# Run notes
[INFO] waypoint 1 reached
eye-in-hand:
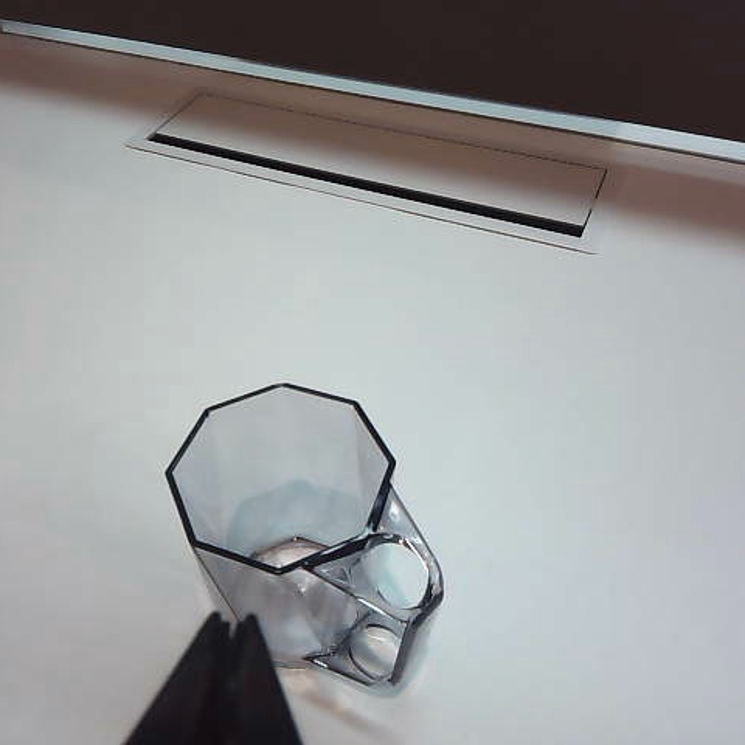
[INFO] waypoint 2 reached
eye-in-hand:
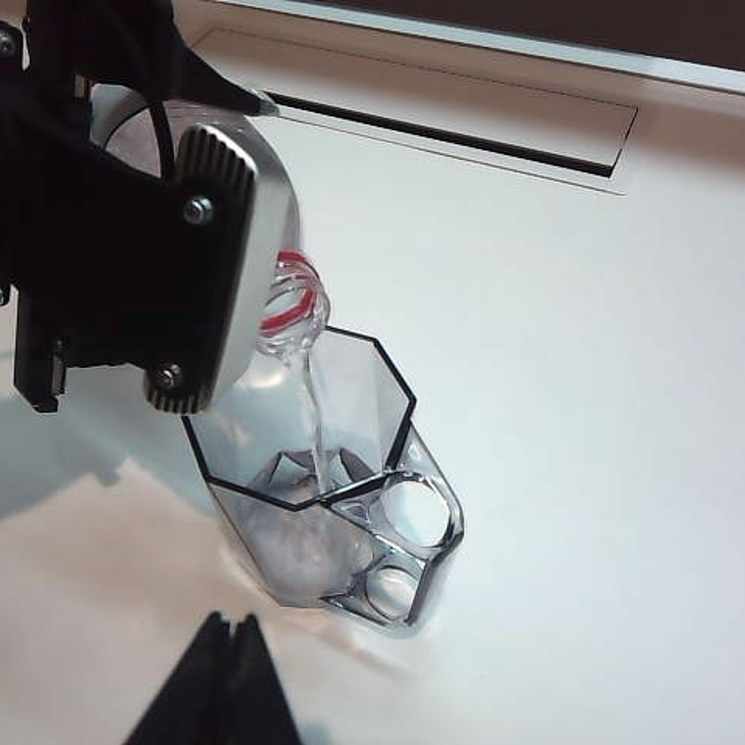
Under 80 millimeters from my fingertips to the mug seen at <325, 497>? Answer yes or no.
No
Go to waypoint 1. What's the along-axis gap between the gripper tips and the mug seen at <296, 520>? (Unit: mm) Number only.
183
